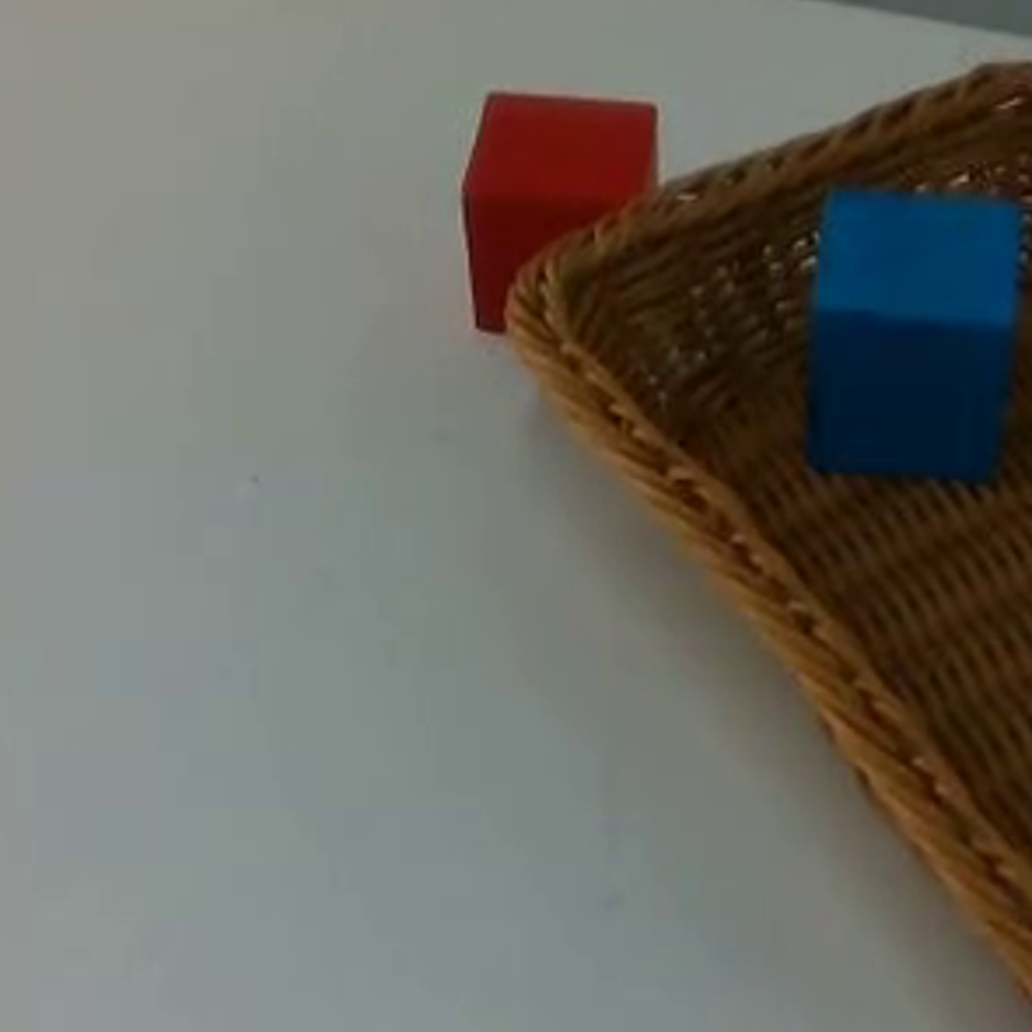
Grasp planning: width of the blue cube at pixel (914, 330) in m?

0.050

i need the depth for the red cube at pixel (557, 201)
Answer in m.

0.577

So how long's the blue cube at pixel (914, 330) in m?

0.070

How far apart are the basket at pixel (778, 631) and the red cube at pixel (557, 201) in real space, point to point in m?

0.185

